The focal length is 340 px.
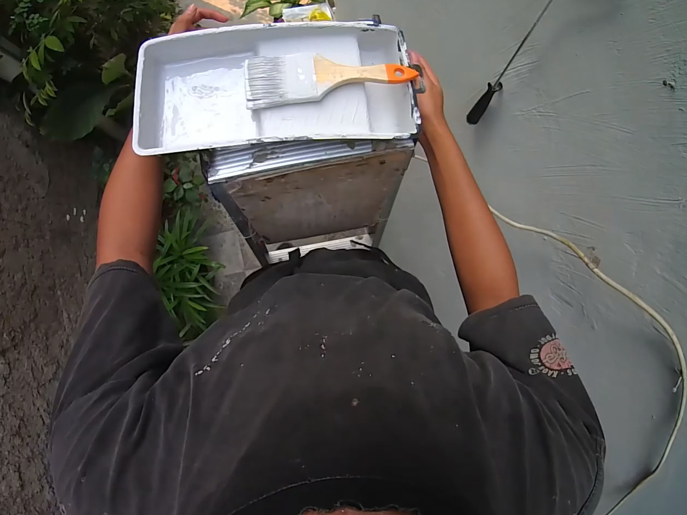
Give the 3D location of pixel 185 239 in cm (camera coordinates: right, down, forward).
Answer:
(-90.5, -9.6, 178.8)

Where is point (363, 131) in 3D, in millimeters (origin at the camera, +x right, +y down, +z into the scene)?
(25, -142, 362)

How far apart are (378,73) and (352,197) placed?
233 millimetres

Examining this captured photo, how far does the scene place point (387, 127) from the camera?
1.346 feet

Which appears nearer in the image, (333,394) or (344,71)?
(333,394)

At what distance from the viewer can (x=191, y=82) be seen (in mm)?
353

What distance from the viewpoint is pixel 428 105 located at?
0.435 meters

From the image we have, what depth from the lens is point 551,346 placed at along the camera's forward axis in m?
0.290

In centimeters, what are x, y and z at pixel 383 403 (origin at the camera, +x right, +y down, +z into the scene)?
(2.9, 9.8, 21.3)

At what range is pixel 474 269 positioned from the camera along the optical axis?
432mm

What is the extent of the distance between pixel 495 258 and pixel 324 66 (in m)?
0.325

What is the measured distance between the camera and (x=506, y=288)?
16.61 inches

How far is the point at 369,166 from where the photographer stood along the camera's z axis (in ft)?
1.443

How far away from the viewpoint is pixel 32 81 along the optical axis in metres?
0.856

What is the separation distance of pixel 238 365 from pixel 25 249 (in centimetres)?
154.3

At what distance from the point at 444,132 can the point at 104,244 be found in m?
0.482

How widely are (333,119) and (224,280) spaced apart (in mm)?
2186

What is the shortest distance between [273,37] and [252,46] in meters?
0.033

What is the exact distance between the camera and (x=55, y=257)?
4.107 feet
